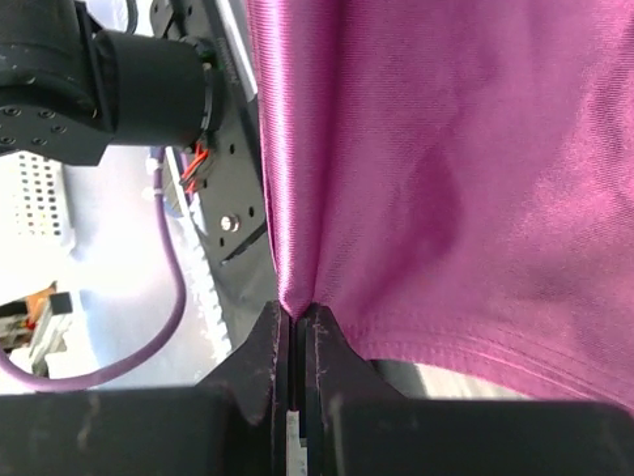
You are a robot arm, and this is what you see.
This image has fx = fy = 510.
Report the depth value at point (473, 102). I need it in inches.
6.3

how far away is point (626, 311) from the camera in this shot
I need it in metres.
0.147

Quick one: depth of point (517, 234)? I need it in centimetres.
16.6

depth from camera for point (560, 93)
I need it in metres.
0.149

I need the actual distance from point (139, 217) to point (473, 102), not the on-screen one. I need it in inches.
13.9

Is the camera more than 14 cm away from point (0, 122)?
Yes

